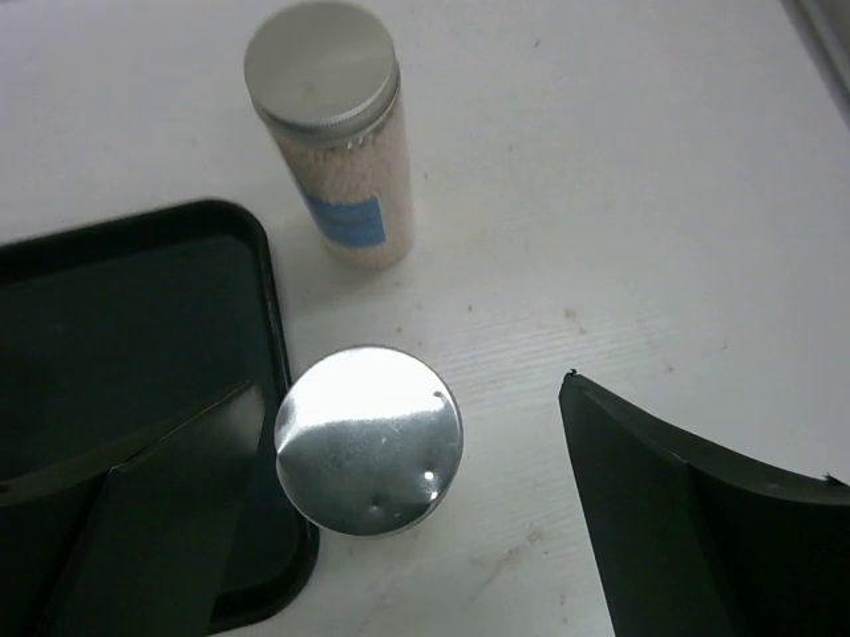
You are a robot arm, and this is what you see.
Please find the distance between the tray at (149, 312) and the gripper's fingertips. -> 24.6 cm
